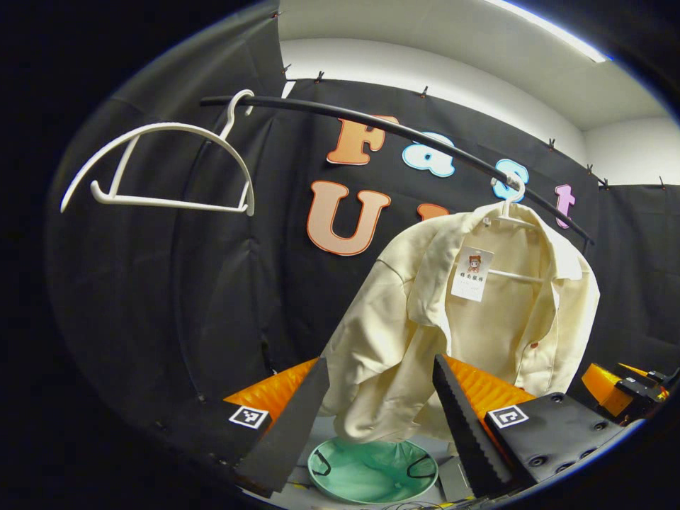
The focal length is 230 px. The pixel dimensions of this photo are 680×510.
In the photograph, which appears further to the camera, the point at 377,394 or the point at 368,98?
the point at 368,98

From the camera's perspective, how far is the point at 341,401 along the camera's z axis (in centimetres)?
39.8

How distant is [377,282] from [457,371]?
0.279 meters

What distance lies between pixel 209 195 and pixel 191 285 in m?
0.350

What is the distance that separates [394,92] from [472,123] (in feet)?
1.488

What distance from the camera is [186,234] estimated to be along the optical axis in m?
0.625

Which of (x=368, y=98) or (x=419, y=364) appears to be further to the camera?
(x=368, y=98)

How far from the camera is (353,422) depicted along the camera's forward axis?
37.7 cm

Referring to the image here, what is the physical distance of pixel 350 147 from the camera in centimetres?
89.7

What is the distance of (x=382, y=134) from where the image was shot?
2.911 ft

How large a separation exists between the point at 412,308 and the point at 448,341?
0.087m

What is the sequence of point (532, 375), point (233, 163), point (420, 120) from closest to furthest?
1. point (532, 375)
2. point (233, 163)
3. point (420, 120)

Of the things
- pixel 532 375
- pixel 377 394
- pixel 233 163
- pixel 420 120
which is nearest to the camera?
pixel 532 375

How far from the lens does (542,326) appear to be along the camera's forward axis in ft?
0.733

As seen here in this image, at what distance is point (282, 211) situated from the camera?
0.970 metres

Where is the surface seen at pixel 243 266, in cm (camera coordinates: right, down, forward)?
(-40.7, 5.3, 88.8)

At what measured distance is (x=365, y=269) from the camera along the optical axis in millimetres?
924

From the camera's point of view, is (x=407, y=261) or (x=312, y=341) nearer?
(x=407, y=261)

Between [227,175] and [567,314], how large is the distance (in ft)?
3.428

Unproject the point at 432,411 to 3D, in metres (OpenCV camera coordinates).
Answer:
(0.171, 0.369, 0.331)

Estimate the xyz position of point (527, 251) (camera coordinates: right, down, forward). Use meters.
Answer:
(0.304, -0.009, 0.279)

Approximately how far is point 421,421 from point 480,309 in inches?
12.93

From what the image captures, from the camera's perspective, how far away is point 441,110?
848 mm
